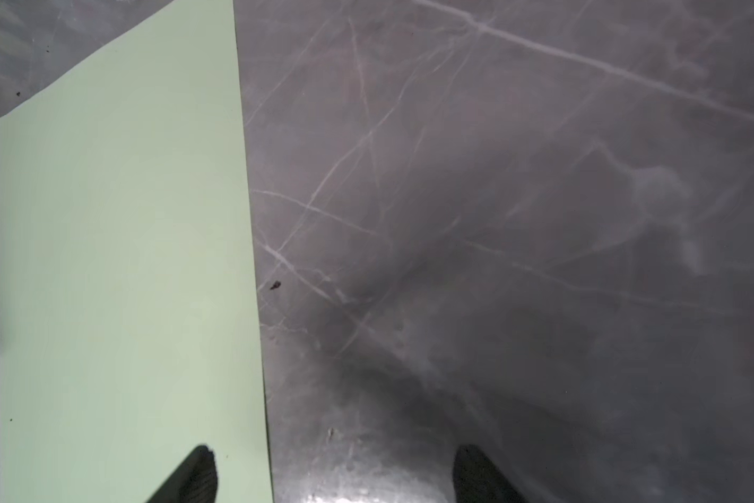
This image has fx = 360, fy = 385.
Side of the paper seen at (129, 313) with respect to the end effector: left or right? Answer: left
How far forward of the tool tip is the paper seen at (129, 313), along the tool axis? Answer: 8.0 cm
